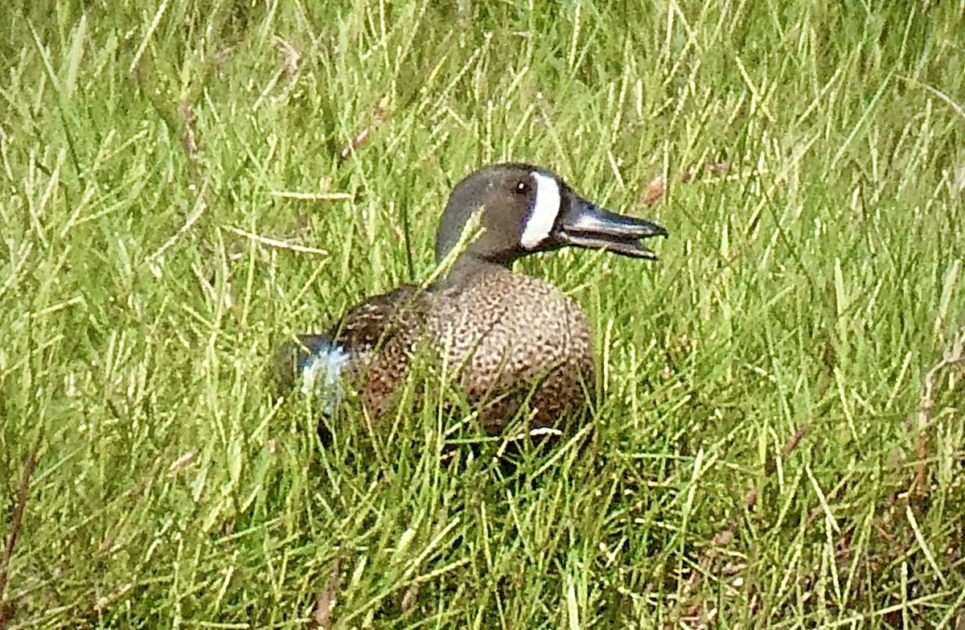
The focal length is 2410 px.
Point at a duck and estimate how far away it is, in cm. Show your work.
Pixel: (478, 310)
Edge pixels: (322, 403), (650, 220)
Apparent size = sqrt((650 - 322)**2 + (403 - 220)**2) = 376 px
True size ~ 13.5 cm
Distance from the camera = focal length * true size / apparent size = 2410 * 13.5 / 376 = 86.5 cm
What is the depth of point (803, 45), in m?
1.125
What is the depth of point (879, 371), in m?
0.889
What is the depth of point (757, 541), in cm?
80.1
